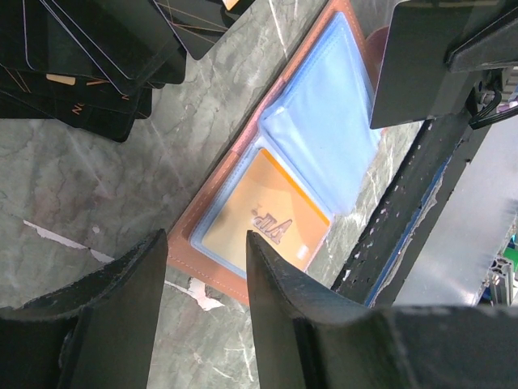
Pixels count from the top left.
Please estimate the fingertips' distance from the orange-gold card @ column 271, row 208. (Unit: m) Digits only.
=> 0.047
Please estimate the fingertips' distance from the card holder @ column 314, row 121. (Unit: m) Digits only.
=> 0.085
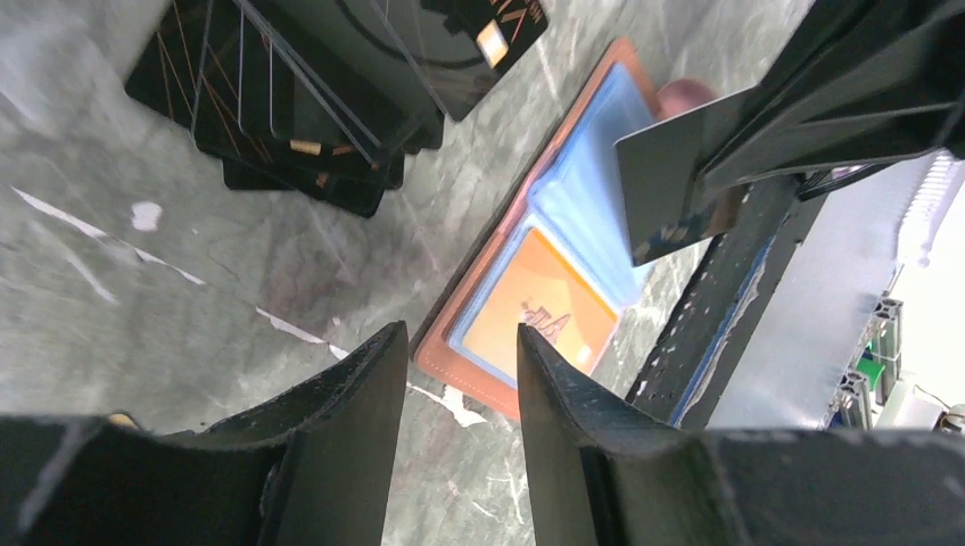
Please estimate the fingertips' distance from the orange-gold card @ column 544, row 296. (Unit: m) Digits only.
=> 0.067
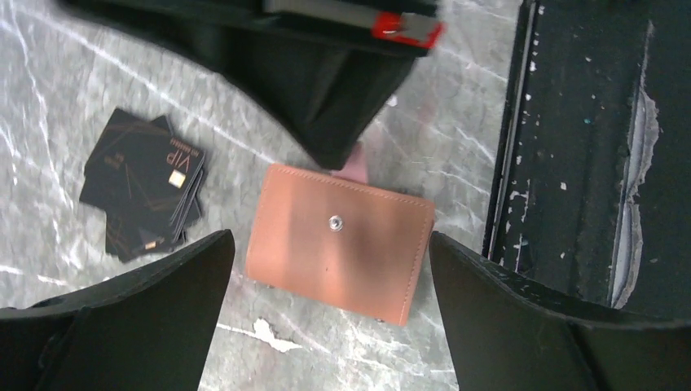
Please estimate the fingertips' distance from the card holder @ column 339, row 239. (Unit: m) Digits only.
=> 0.060
